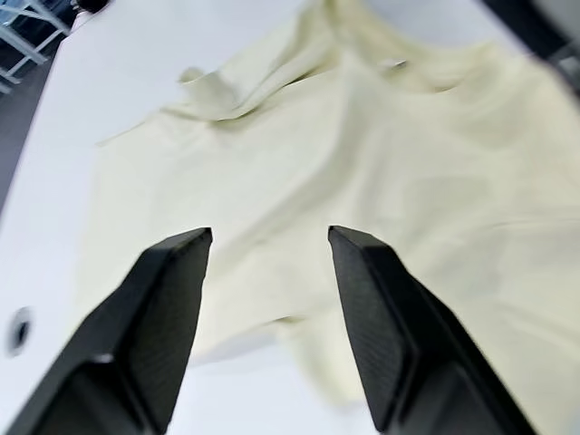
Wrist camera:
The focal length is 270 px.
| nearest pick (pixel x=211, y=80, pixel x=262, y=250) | pixel x=262, y=250 |
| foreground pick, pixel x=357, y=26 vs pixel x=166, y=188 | pixel x=357, y=26 |
